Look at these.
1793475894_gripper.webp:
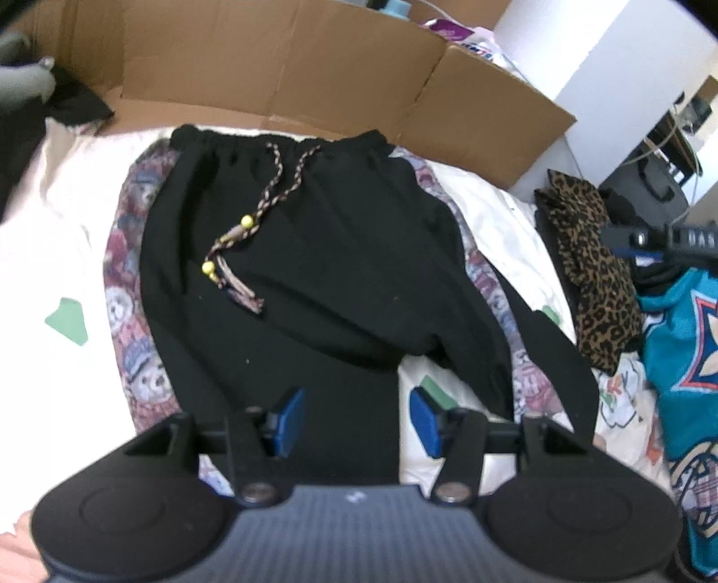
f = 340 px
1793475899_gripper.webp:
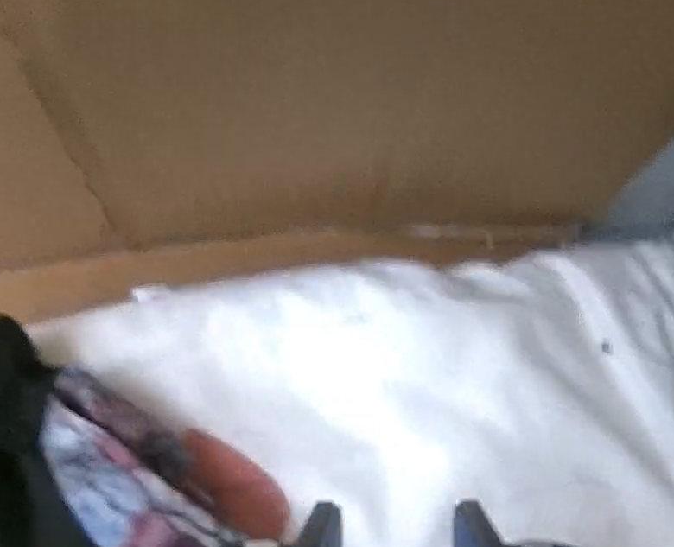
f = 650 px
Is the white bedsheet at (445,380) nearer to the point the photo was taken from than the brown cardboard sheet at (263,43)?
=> no
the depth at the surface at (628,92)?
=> roughly 20.6 cm
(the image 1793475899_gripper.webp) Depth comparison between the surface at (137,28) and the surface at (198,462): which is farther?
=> the surface at (198,462)
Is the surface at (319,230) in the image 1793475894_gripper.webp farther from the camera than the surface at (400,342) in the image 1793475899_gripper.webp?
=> yes
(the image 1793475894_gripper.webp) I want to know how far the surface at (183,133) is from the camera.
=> roughly 30.4 cm
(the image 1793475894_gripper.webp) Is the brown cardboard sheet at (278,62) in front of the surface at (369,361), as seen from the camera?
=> no
